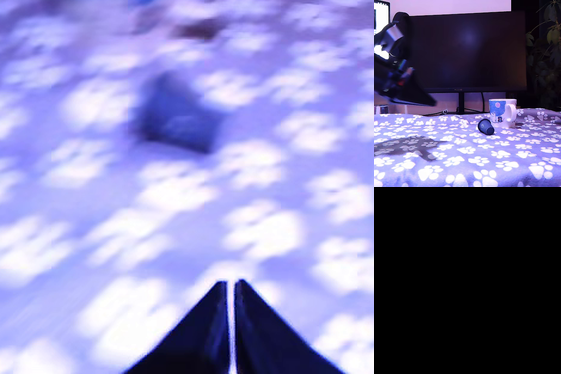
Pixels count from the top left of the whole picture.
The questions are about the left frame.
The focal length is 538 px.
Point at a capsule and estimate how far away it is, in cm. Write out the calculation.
Pixel: (178, 115)
Edges: (144, 98), (218, 131)
Apparent span = √((218 - 144)² + (131 - 98)²) = 81 px
Real span ≈ 3.9 cm
Distance from the camera = focal length · real span / apparent span = 538 · 3.9 / 81 = 25.9 cm
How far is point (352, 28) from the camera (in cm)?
37.1
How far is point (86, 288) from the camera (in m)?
0.216
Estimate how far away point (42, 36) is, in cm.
32.0
